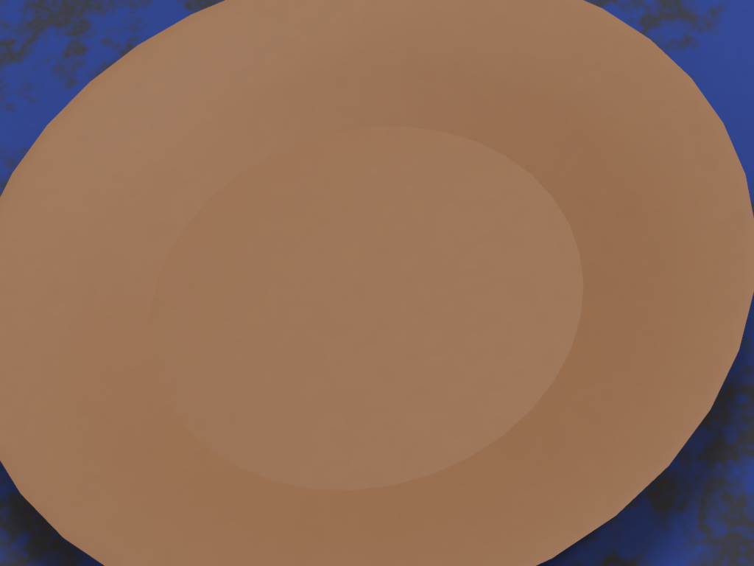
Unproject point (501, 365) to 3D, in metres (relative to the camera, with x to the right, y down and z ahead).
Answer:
(0.028, 0.019, 0.454)

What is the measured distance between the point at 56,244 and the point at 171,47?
2.40 inches

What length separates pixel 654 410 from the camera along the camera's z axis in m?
0.425

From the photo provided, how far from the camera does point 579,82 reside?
1.588ft

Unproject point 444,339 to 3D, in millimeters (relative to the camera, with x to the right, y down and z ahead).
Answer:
(15, 13, 460)

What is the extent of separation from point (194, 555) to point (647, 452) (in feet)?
0.320

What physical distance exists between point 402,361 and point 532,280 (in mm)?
36

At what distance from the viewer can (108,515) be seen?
0.432m

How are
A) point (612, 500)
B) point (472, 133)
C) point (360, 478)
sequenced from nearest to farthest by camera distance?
point (612, 500)
point (360, 478)
point (472, 133)

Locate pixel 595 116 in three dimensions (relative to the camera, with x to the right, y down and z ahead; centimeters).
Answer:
(5.2, -4.0, 48.0)

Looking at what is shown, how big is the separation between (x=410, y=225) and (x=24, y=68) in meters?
0.125

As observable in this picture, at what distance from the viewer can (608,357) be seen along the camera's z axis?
0.445 m

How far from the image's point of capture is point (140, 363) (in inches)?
18.46

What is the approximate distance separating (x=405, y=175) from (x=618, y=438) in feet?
0.322

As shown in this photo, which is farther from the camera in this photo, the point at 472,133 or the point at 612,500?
the point at 472,133

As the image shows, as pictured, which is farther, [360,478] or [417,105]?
[417,105]

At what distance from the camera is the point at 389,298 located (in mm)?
469

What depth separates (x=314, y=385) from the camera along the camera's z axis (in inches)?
18.07

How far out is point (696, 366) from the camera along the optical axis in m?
0.428

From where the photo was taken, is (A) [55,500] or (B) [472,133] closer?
(A) [55,500]

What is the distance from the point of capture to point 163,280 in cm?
48.4

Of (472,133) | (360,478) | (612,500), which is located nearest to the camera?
(612,500)

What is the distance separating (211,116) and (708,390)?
15.1cm
